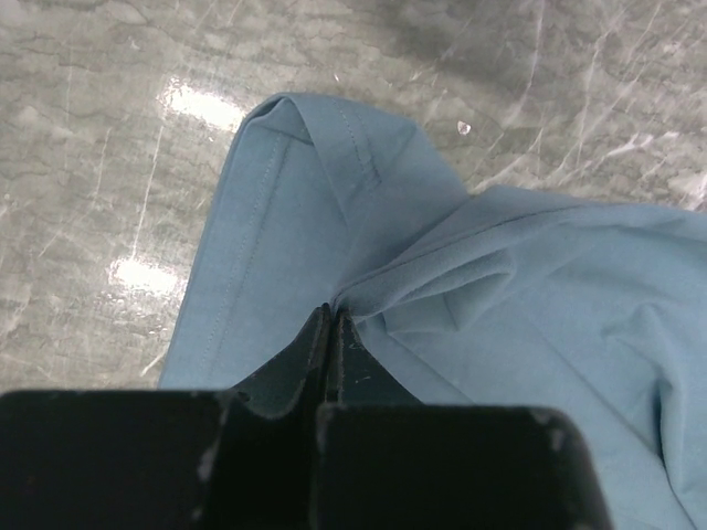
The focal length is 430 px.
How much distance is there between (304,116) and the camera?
0.196 m

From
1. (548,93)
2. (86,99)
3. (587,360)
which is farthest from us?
(587,360)

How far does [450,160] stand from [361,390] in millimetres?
169

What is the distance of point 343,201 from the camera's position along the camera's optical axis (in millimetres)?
211

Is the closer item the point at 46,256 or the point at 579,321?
the point at 46,256

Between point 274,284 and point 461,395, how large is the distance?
0.123m

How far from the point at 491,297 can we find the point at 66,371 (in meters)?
0.223

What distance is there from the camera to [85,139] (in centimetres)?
19.9

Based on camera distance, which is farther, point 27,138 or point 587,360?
point 587,360

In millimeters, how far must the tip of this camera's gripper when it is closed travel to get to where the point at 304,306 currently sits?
78

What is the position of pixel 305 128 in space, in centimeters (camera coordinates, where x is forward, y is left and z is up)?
(20.3, 2.2, 6.6)

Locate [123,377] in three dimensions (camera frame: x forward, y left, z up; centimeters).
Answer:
(22.5, 12.0, -5.7)

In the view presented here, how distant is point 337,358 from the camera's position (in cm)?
10.0

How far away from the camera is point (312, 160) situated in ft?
0.682

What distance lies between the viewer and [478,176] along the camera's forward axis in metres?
0.226

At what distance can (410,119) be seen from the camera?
0.212m

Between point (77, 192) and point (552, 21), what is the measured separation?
0.812 feet

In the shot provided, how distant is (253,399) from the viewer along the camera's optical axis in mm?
74

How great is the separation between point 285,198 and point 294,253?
28mm

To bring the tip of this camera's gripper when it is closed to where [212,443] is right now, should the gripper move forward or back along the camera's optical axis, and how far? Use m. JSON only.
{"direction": "back", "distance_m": 0.115}

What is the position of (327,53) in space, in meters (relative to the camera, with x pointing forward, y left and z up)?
(0.204, 0.012, 0.102)

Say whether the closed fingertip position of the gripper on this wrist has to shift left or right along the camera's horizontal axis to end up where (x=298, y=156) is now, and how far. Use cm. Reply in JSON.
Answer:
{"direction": "left", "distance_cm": 2.0}

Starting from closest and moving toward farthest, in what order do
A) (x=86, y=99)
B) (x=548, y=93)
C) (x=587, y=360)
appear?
1. (x=86, y=99)
2. (x=548, y=93)
3. (x=587, y=360)

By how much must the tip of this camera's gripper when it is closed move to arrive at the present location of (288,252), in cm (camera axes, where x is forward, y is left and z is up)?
(6.8, 2.6, 2.5)

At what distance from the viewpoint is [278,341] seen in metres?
0.229

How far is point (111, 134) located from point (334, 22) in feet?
0.384

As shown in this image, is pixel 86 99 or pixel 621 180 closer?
pixel 86 99
